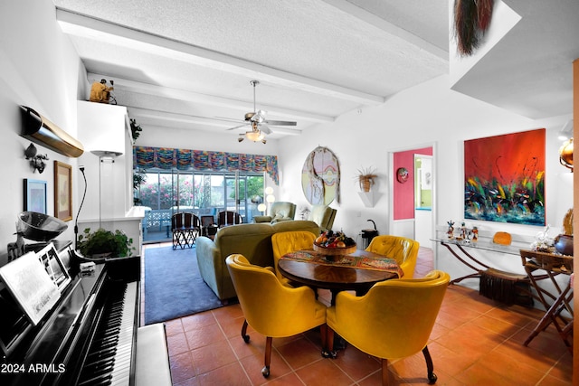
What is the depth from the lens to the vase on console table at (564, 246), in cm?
210.9
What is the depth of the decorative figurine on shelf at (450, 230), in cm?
343.6
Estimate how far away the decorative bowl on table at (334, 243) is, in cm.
233.8
